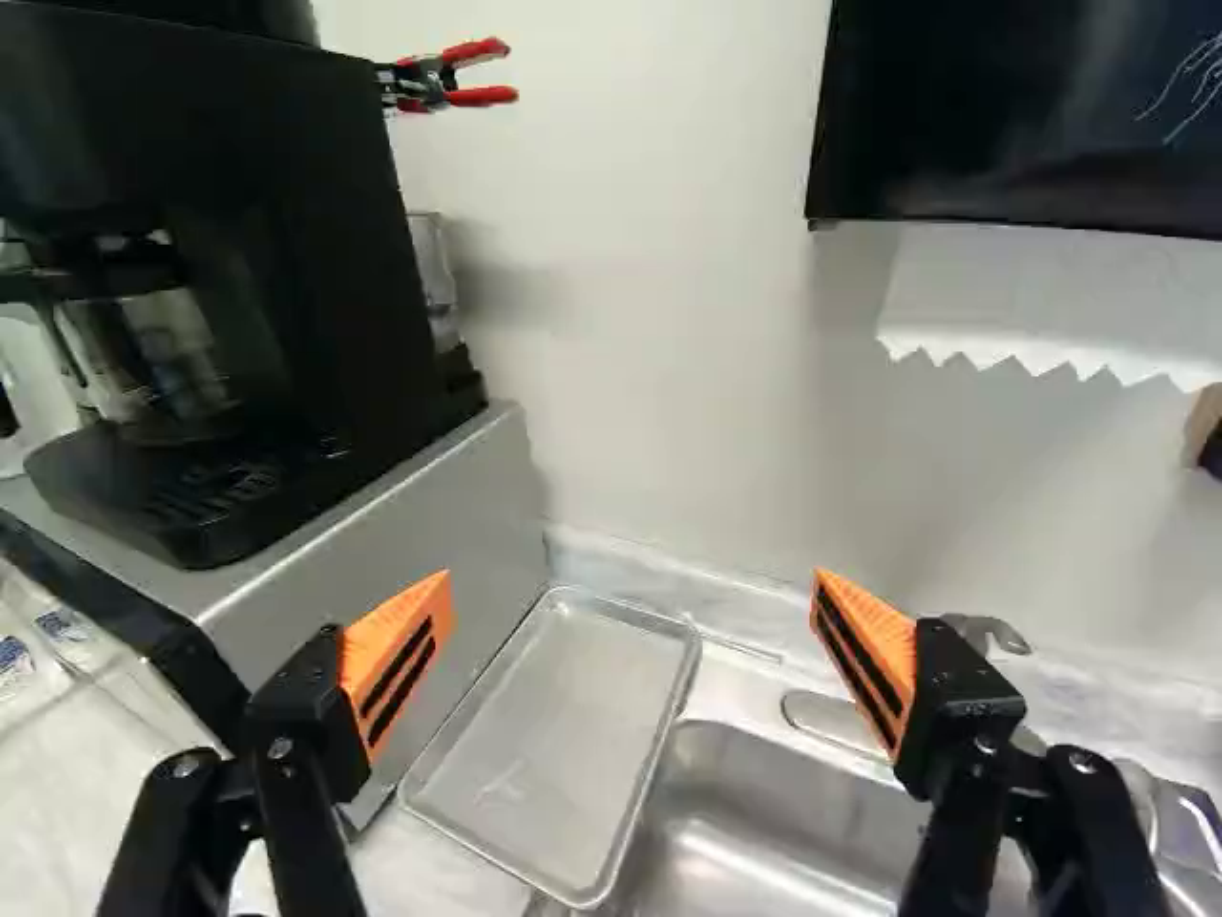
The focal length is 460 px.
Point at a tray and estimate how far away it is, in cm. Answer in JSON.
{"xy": [537, 772], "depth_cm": 49.3}
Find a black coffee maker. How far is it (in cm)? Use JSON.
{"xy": [201, 201], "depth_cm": 25.5}
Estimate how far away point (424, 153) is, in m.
0.497
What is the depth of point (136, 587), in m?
0.287
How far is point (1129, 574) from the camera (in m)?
0.434
